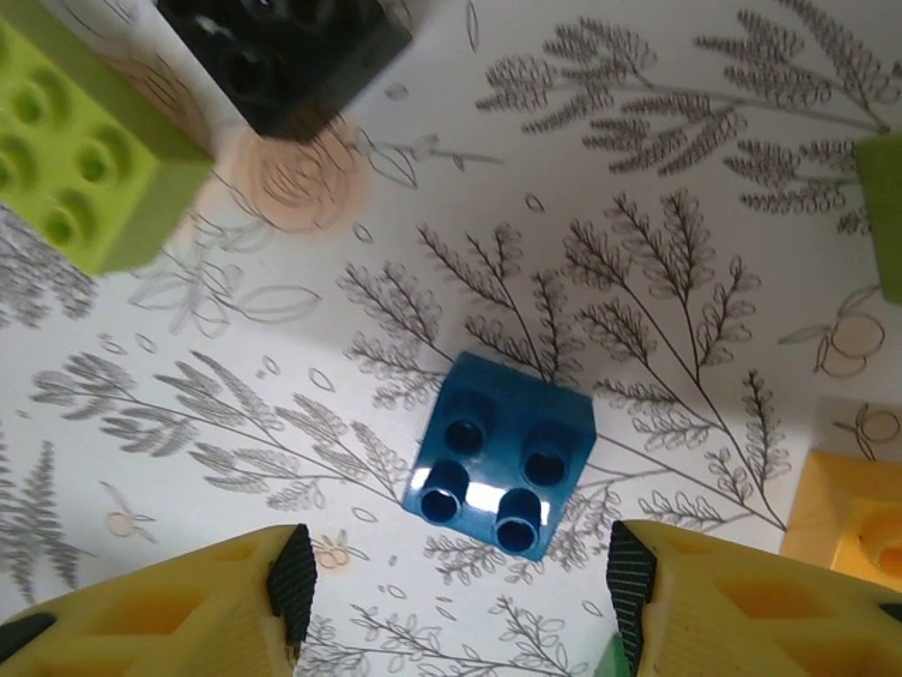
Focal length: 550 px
Query: If the photo is cropped starting at the lower edge, would the small blue brick at (509, 440) be removed before the green brick at (102, 175)?
Result: yes
Query: If an outpainting tool extended the scene outward past the small blue brick at (509, 440), away from the green brick at (102, 175), which border would grow, right or left?
Result: right
Query: With pixel x growing to the right, is the x of the green brick at (102, 175) minus the x of the small blue brick at (509, 440) positive or negative?
Result: negative
